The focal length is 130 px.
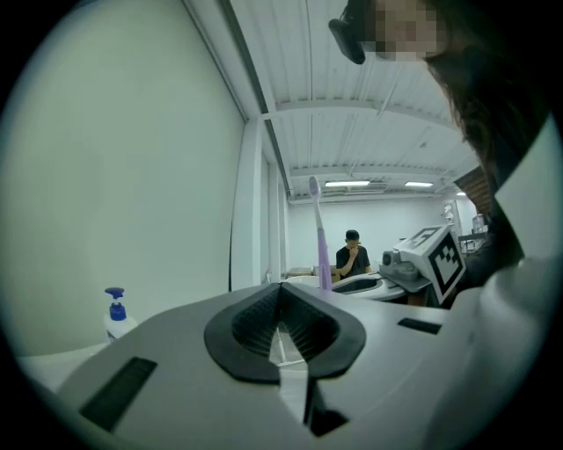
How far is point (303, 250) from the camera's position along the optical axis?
391.4cm

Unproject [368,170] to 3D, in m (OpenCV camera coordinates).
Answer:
(2.057, -1.218, 2.635)

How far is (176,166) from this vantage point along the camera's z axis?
51.9 centimetres

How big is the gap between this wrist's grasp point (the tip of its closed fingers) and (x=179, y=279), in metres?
0.684

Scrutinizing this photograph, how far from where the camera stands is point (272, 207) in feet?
6.850

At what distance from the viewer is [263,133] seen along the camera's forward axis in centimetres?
158.6

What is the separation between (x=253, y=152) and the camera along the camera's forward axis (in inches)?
47.93

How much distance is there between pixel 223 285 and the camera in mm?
925

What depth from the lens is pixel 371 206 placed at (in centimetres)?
372.6

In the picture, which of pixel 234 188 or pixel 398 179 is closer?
pixel 234 188

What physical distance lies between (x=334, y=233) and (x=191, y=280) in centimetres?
386.8

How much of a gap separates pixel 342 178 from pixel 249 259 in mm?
3130

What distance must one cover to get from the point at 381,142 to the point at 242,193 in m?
2.673

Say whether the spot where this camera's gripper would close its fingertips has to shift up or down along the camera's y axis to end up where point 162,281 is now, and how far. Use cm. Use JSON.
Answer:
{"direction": "down", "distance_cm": 20.1}

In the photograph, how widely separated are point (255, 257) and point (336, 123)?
7.184 ft

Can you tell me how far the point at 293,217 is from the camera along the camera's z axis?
13.534ft

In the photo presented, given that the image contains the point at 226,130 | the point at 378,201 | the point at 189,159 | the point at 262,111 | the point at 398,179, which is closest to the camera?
the point at 189,159

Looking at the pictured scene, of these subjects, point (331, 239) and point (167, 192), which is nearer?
point (167, 192)

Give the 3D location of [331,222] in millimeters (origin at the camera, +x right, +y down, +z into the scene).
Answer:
(1571, 18, 3889)

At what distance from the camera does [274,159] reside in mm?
2134

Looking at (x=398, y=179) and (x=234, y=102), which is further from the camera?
(x=398, y=179)

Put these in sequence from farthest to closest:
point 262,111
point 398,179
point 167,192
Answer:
1. point 398,179
2. point 262,111
3. point 167,192

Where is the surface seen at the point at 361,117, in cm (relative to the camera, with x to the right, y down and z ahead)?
(121.1, -156.7, 147.8)

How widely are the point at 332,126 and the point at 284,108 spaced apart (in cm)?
86.0

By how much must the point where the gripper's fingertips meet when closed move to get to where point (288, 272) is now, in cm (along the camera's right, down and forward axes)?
(17.4, 93.1, 240.1)

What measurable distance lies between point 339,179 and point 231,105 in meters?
2.981

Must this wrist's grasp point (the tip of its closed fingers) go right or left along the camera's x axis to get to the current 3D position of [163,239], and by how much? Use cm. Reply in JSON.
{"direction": "left", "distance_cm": 50.6}
